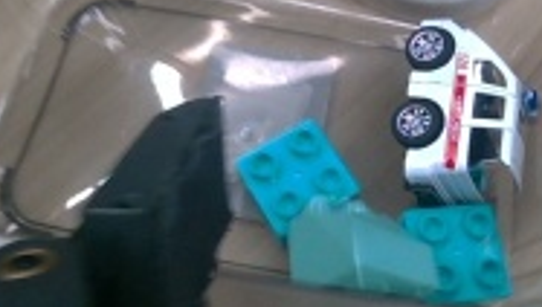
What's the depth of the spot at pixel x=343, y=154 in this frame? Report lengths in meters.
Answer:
0.244 meters
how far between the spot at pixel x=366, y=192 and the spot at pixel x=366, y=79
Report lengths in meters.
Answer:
0.048 meters
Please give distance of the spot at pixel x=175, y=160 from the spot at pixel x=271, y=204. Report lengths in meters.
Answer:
0.135 meters
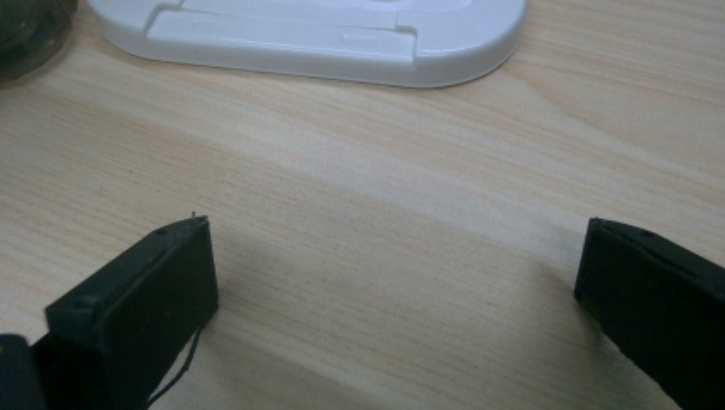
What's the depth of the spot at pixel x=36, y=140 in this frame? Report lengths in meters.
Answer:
0.121 meters
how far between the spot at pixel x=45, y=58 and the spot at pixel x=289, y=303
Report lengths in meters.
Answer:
0.132 meters
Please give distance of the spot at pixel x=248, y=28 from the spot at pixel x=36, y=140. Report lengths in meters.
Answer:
0.079 meters
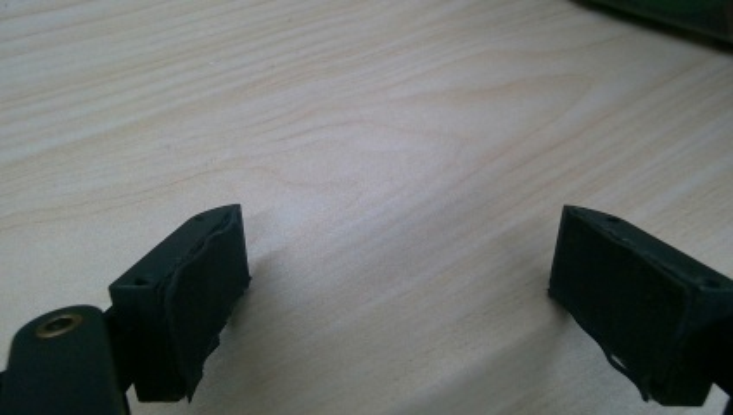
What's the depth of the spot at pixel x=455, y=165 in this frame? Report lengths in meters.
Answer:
0.119 meters
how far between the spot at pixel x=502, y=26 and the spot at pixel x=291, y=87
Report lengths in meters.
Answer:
0.088 meters
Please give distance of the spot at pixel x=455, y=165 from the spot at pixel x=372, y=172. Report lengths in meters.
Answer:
0.026 meters
